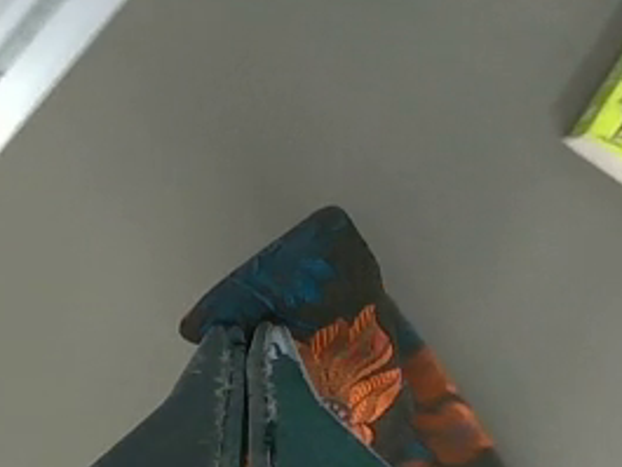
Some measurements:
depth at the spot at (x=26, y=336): 14 inches
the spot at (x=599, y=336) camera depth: 15 inches
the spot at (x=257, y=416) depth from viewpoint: 4 inches
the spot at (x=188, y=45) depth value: 15 inches
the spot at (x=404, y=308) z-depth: 15 inches
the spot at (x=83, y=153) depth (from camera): 15 inches
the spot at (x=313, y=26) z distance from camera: 15 inches
